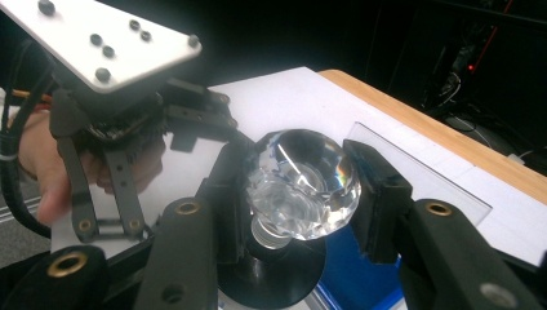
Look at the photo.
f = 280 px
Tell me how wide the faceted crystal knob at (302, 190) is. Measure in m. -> 0.035 m
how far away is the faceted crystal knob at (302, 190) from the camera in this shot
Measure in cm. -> 8.4 cm
